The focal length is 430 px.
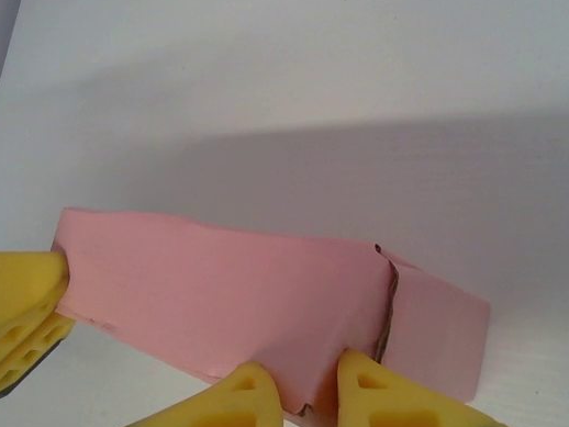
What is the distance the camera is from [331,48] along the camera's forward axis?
0.243 m

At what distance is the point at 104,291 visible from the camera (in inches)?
5.73

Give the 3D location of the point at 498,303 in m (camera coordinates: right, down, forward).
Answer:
(0.083, 0.035, 0.162)

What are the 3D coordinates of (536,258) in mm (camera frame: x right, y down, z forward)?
(96, 17, 157)

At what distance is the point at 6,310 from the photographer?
0.526 feet

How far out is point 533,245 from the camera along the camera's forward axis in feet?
0.520

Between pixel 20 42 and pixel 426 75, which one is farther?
pixel 20 42

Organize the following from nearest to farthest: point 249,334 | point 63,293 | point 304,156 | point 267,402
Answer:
point 267,402, point 249,334, point 63,293, point 304,156

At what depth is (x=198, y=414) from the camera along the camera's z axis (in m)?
0.070

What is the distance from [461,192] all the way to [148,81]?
0.885ft

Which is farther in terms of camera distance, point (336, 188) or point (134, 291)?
point (336, 188)

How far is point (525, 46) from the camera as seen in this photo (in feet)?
0.581

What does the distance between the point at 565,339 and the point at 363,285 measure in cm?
10.3

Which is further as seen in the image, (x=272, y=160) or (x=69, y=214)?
(x=272, y=160)

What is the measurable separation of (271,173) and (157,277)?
0.130 metres

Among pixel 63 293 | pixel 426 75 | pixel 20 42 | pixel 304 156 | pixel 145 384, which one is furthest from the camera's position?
pixel 20 42

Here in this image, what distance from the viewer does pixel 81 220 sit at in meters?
0.174

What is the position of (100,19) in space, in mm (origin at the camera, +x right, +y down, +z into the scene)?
(-180, -191, 431)

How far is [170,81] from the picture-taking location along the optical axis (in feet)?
1.091

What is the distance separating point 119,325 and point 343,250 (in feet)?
0.259

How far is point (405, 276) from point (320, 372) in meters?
0.034

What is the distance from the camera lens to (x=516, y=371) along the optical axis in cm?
15.2

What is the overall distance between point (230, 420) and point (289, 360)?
21 mm
